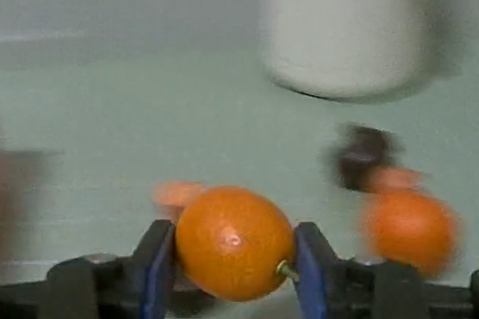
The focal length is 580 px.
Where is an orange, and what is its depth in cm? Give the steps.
Position in the image: (236, 238)
Edge pixels: (211, 293), (254, 194)
Size in pixels = √((254 - 211)² + (293 - 194)²) = 108 px
Physical size ≈ 2.7 cm
Depth = focal length × physical size / size in pixels = 580 × 2.7 / 108 = 14.5 cm
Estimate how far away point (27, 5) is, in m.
0.513
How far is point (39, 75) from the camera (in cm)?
47.7
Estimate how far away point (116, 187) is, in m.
0.318
